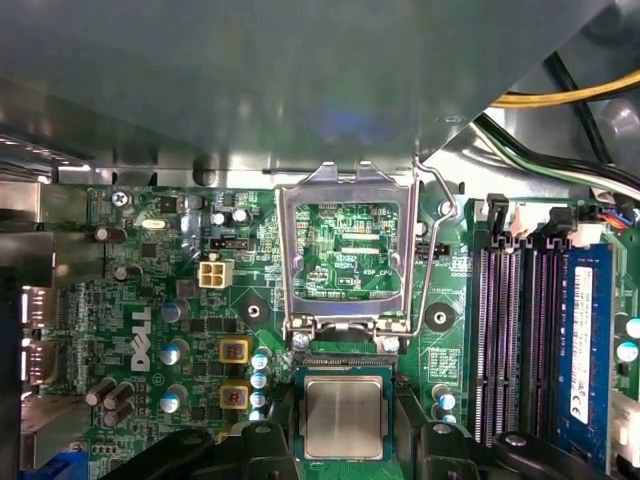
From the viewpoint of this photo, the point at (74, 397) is 6 inches away.
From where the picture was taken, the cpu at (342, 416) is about 6 inches away.
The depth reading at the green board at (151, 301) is 6 inches.
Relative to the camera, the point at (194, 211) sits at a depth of 6 inches.
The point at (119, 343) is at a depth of 6 inches.
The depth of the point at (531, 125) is 7 inches.
